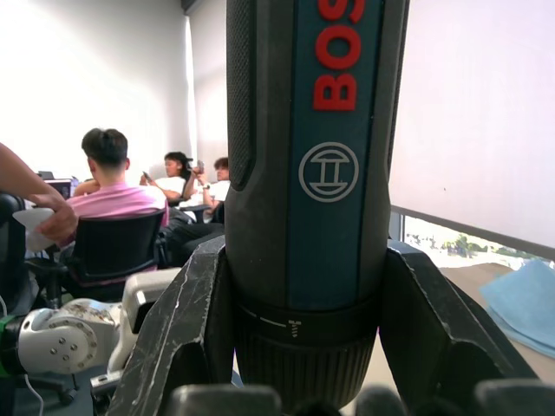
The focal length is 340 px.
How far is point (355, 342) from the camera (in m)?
0.08
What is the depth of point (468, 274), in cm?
73.3
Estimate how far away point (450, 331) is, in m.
0.06
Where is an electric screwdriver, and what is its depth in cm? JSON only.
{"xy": [313, 73], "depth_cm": 5.9}
